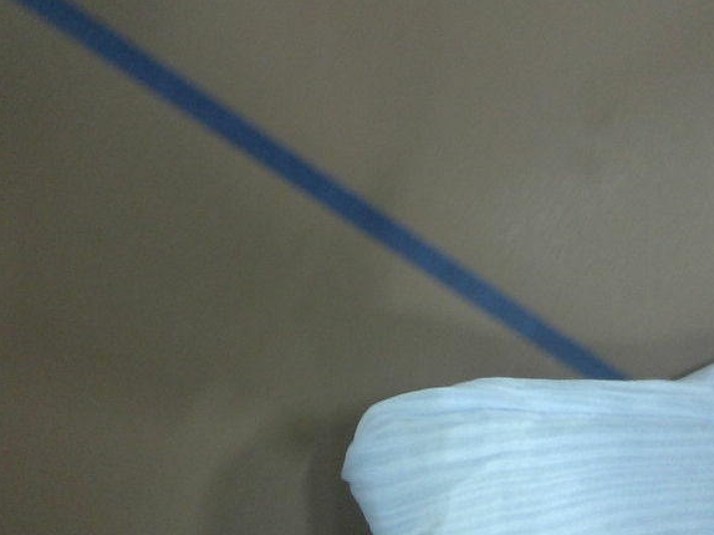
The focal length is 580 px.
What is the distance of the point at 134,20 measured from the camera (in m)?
0.20

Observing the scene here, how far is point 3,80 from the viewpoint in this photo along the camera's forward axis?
0.19 meters

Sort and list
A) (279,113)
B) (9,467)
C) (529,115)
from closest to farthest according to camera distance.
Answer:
(9,467), (279,113), (529,115)

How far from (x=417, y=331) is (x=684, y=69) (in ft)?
0.56

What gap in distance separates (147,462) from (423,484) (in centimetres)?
8.9

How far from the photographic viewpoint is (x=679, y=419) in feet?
0.75

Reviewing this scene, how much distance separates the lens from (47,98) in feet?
0.63

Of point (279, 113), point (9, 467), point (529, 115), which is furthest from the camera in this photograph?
point (529, 115)

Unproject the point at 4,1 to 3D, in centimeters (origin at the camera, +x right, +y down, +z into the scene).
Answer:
(-11.7, -8.8, 19.0)

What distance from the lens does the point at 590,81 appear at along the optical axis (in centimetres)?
24.2

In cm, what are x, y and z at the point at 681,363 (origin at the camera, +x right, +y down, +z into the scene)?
(13.3, 4.0, 23.7)

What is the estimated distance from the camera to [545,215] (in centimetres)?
23.0

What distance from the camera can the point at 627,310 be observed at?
234 mm

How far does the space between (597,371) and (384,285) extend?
93mm

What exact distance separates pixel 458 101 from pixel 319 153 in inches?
2.39

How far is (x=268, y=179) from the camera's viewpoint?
0.20 metres

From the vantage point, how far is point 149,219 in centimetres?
19.4

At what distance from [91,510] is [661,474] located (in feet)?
0.68

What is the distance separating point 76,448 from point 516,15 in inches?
9.01

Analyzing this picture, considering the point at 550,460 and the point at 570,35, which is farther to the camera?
the point at 570,35

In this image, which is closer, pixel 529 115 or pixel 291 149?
pixel 291 149

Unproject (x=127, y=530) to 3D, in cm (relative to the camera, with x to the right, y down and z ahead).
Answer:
(-7.3, 8.3, 18.2)
